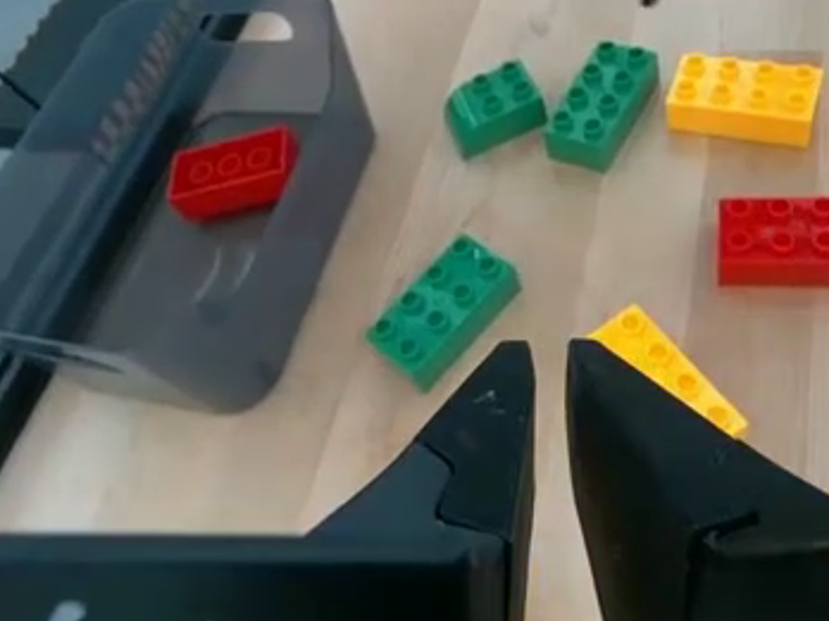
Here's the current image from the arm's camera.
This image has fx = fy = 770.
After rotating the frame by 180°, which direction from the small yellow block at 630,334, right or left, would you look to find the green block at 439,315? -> Right
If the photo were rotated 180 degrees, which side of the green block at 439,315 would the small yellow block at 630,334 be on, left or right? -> Left
